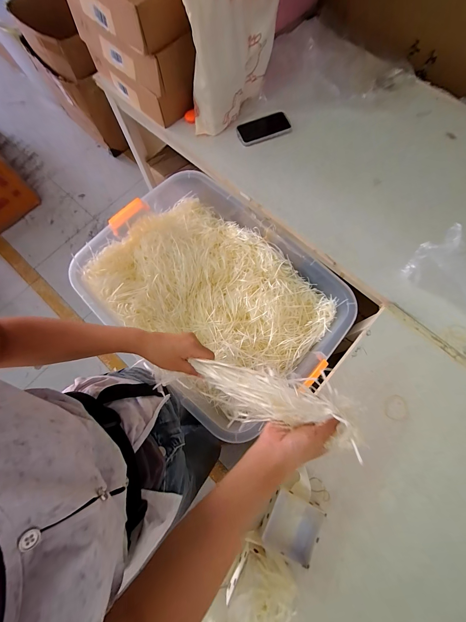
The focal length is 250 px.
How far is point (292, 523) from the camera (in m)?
0.446
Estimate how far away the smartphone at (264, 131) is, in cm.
73.6
